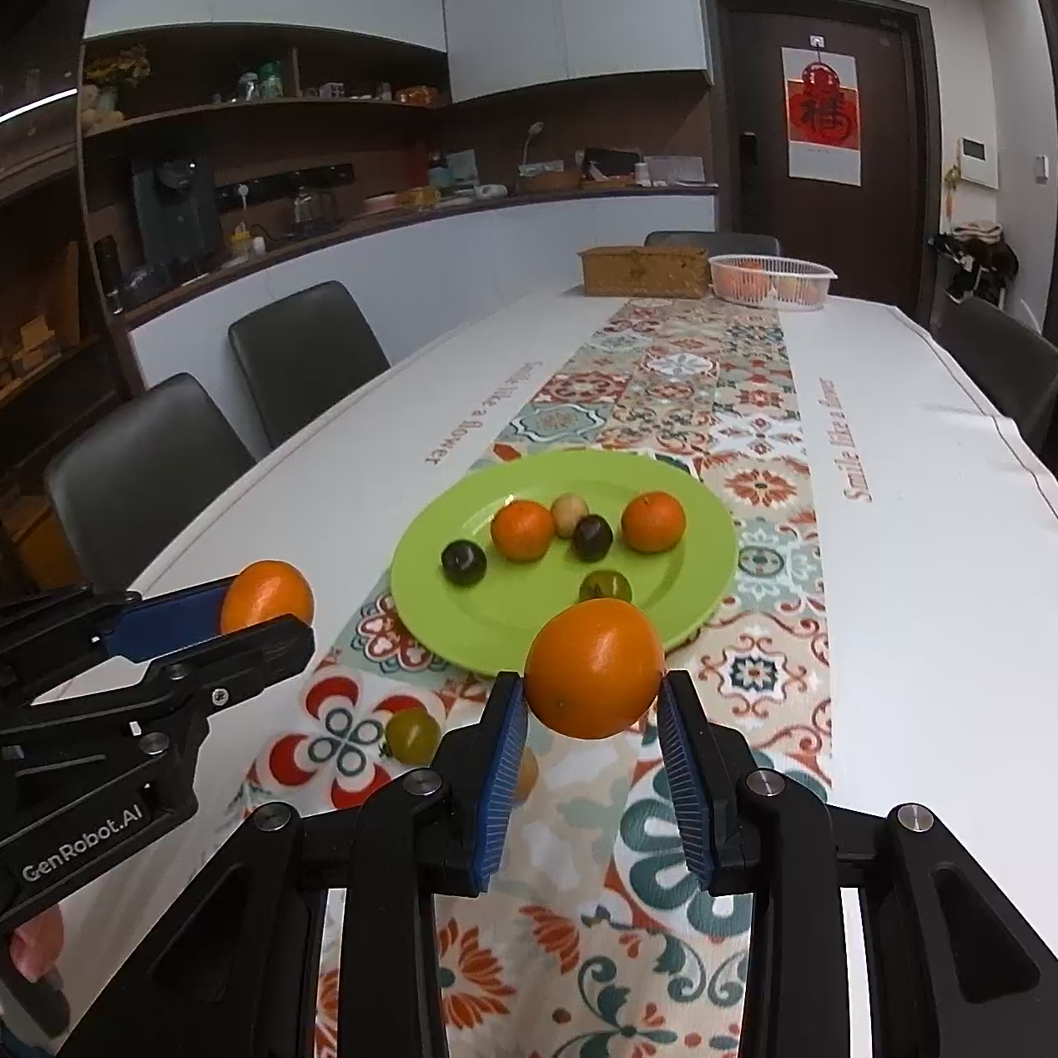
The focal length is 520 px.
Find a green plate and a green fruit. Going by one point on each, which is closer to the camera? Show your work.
Green plate: pixel (485, 627), depth ≈ 28.5 cm
Green fruit: pixel (410, 732), depth ≈ 21.9 cm
Comparison: 21.9 < 28.5
Closer to the camera: green fruit
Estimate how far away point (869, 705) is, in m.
0.23
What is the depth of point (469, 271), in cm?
169.3
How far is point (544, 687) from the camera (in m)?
0.12
